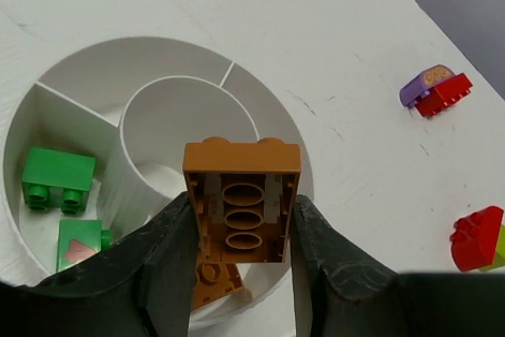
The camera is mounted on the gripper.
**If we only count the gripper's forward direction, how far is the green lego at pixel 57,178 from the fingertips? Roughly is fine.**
approx. 4 cm

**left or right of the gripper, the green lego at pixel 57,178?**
left

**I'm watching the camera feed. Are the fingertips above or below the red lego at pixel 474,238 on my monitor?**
above

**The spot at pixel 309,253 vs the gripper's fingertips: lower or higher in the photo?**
lower

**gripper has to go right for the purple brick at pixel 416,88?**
yes

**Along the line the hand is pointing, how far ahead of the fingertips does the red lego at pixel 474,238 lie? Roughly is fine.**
approx. 9 cm

